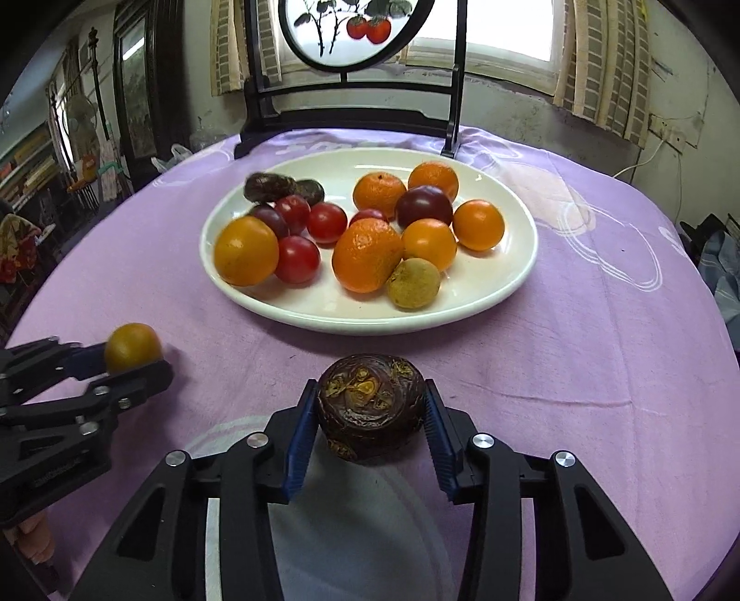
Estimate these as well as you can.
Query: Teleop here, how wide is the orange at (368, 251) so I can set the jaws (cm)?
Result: Roughly 3.4 cm.
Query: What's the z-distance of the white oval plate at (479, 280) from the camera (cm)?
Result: Roughly 17.6 cm.
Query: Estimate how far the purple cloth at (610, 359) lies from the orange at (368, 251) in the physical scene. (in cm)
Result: Roughly 17.7 cm.
